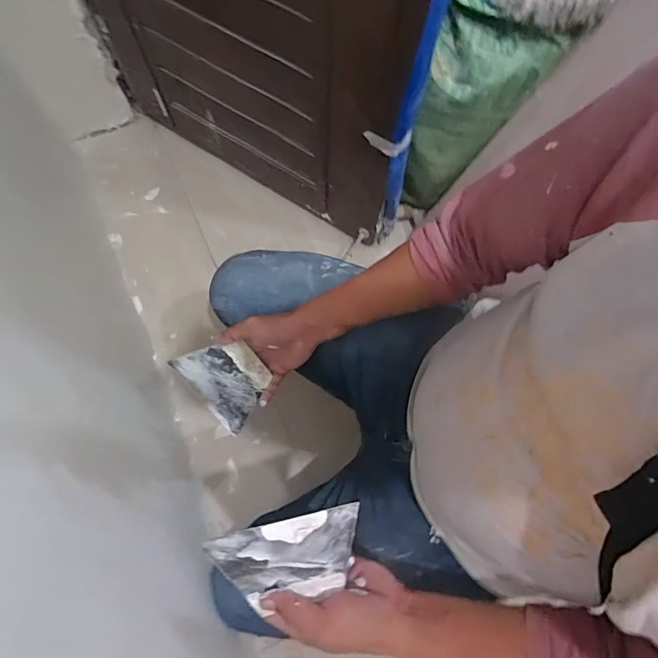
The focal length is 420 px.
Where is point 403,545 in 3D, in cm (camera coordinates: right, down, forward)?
(9.1, 26.6, 51.8)

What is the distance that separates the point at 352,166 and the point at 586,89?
382 millimetres

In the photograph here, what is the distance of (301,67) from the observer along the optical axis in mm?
638

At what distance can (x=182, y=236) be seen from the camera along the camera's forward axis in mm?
975

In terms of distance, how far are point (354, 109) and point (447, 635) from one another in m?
0.680

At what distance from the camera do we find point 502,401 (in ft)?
1.238

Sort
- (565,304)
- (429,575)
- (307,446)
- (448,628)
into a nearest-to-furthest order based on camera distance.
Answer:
(565,304) < (448,628) < (429,575) < (307,446)

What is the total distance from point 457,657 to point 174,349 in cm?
71.9

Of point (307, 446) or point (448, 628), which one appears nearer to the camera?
point (448, 628)

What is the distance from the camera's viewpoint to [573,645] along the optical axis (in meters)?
0.385

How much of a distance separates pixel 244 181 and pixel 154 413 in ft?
1.919

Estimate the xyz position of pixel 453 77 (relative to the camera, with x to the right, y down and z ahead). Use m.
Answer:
(0.201, -0.406, 0.682)

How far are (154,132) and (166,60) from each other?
278mm

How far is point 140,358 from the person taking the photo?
34.20 inches

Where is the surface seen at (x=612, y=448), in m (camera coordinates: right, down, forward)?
(0.189, 0.080, 0.283)

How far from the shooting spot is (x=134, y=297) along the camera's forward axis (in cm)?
91.9

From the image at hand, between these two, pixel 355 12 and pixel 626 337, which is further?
pixel 355 12

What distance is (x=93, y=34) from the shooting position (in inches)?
34.09

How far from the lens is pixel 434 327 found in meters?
0.576

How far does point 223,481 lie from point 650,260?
0.756 meters

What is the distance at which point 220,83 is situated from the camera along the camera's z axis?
792 mm

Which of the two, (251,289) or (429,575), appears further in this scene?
(251,289)

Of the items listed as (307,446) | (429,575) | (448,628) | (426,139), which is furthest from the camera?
(307,446)
